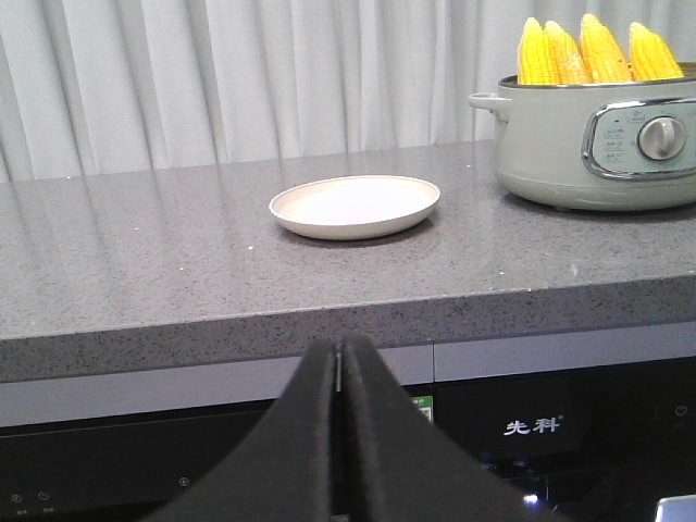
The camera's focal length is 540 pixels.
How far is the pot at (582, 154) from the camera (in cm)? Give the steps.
True size ≈ 12.1 cm
Endpoints: (582, 85), (582, 208)
Size in pixels = 208 − 85 = 123 px
Distance = focal length × true size / size in pixels = 540 × 12.1 / 123 = 53.1 cm
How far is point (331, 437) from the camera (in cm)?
8.3
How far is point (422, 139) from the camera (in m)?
1.039
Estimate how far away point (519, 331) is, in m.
0.443
